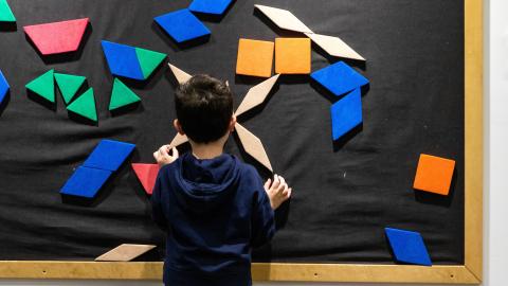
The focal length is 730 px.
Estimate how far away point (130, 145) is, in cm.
214.4
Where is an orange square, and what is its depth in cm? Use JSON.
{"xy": [434, 174], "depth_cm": 211.6}
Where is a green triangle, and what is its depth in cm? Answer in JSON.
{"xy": [85, 105], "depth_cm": 215.6}
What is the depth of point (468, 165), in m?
2.114
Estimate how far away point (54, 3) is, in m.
2.173
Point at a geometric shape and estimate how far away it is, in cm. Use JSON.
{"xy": [57, 36], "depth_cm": 216.3}
